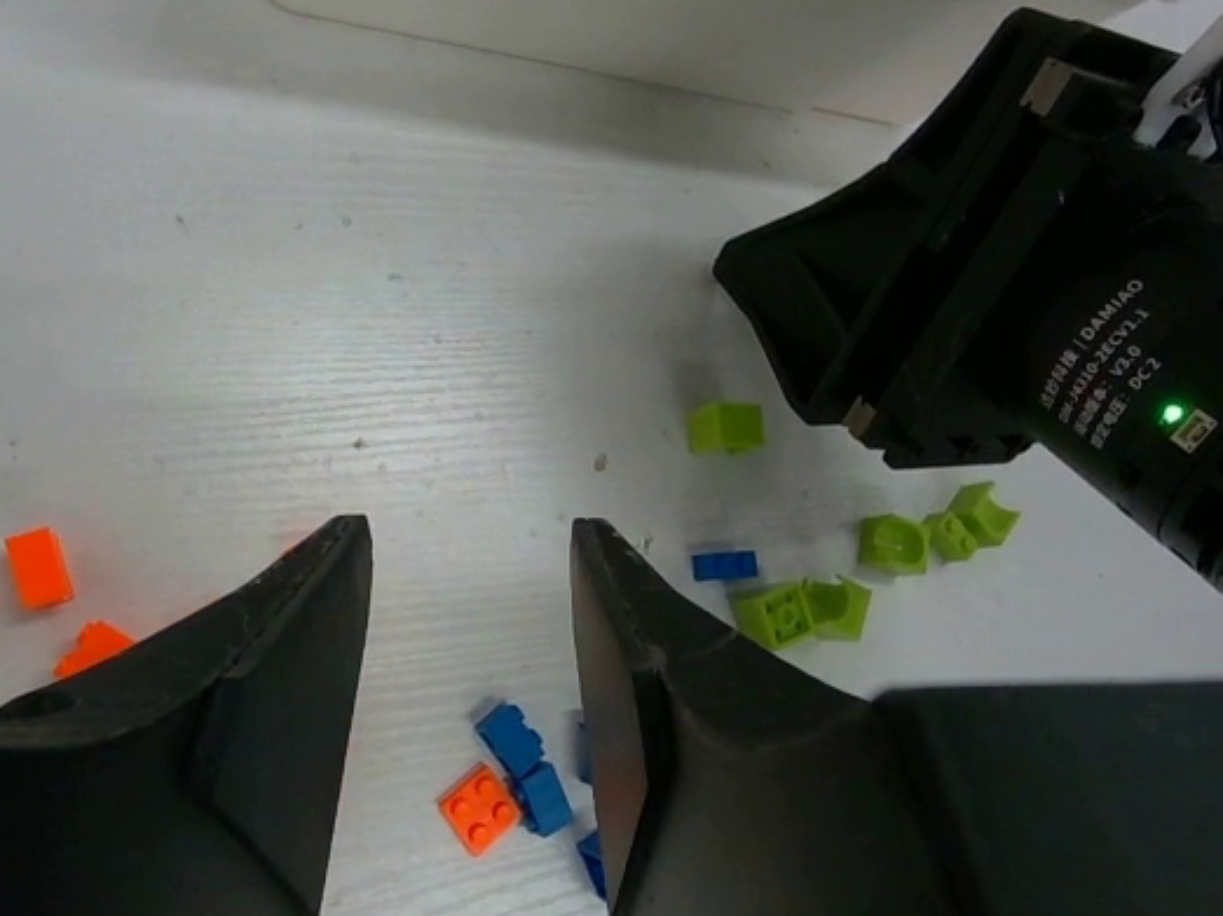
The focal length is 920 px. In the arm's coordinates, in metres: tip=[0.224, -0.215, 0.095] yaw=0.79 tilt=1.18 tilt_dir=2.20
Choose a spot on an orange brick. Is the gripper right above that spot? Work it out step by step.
Orange brick: at (479, 809)
Going straight down, the gripper lands at: (365, 591)
Offset right in the image ≈ 0.031 m
Offset up in the image ≈ -0.054 m
Image right, in the arm's axes = (cos(yaw), sin(yaw)) = (cos(0.79), sin(0.79)) = (0.704, 0.710)
Image up, in the arm's axes = (-sin(yaw), cos(yaw)) = (-0.710, 0.704)
Move = offset right × image right + offset up × image up = 0.031 × (0.704, 0.710) + (-0.054) × (-0.710, 0.704) = (0.060, -0.016) m
Target = tip + move = (0.224, -0.215) + (0.060, -0.016) = (0.284, -0.231) m
Length of the move = √(0.060² + (-0.016)²) = 0.062 m
Lined up (within 0.02 m)? 0.062 ≥ 0.02, so no
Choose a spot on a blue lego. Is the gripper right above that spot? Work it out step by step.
Blue lego: at (504, 729)
Going straight down, the gripper lands at: (365, 591)
Offset right in the image ≈ 0.036 m
Offset up in the image ≈ -0.035 m
Image right, in the arm's axes = (cos(yaw), sin(yaw)) = (cos(0.79), sin(0.79)) = (0.704, 0.710)
Image up, in the arm's axes = (-sin(yaw), cos(yaw)) = (-0.710, 0.704)
Move = offset right × image right + offset up × image up = 0.036 × (0.704, 0.710) + (-0.035) × (-0.710, 0.704) = (0.050, 0.001) m
Target = tip + move = (0.224, -0.215) + (0.050, 0.001) = (0.274, -0.214) m
Length of the move = √(0.050² + 0.001²) = 0.050 m
Lined up (within 0.02 m)? 0.050 ≥ 0.02, so no
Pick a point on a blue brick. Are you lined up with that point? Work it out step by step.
Blue brick: at (708, 565)
Going straight down, the gripper lands at: (365, 591)
Offset right in the image ≈ 0.099 m
Offset up in the image ≈ 0.009 m
Image right, in the arm's axes = (cos(yaw), sin(yaw)) = (cos(0.79), sin(0.79)) = (0.704, 0.710)
Image up, in the arm's axes = (-sin(yaw), cos(yaw)) = (-0.710, 0.704)
Move = offset right × image right + offset up × image up = 0.099 × (0.704, 0.710) + 0.009 × (-0.710, 0.704) = (0.063, 0.077) m
Target = tip + move = (0.224, -0.215) + (0.063, 0.077) = (0.287, -0.138) m
Length of the move = √(0.063² + 0.077²) = 0.099 m
Lined up (within 0.02 m)? 0.099 ≥ 0.02, so no
